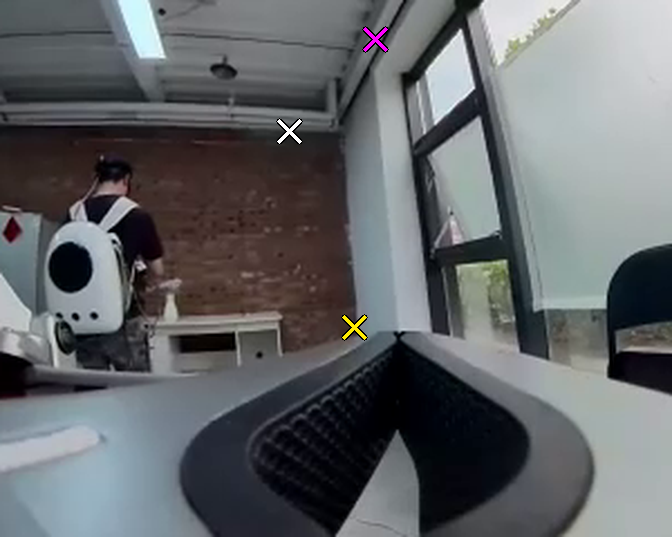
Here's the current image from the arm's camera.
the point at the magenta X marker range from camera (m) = 1.99
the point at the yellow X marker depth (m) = 3.21
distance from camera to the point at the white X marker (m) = 3.15
